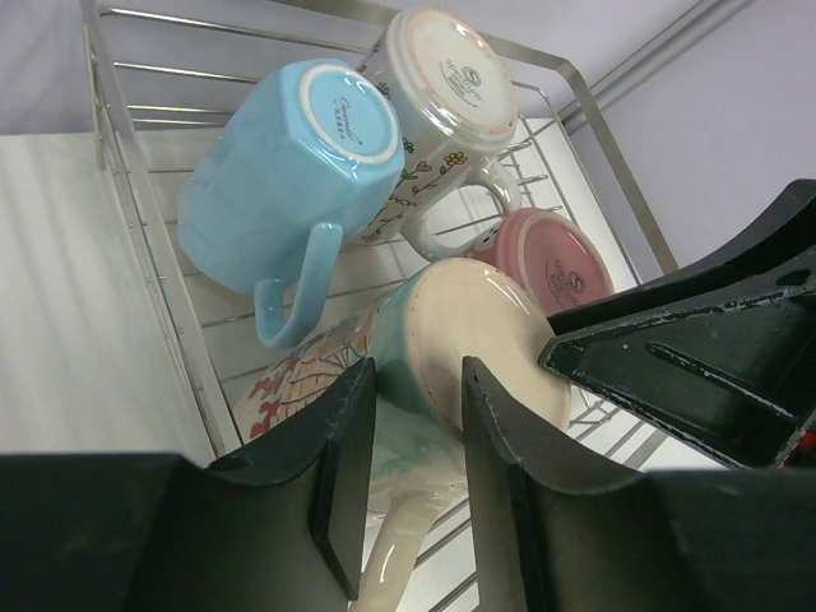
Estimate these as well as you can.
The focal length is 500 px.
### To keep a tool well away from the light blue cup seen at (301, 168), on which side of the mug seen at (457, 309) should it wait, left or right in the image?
Right

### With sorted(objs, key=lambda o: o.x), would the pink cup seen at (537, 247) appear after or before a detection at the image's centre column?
After

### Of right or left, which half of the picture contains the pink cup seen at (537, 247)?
Right

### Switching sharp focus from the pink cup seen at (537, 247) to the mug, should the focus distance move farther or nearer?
Nearer

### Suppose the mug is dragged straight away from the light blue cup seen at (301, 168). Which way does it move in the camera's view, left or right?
Right

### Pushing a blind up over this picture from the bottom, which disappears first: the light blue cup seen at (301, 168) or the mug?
The mug

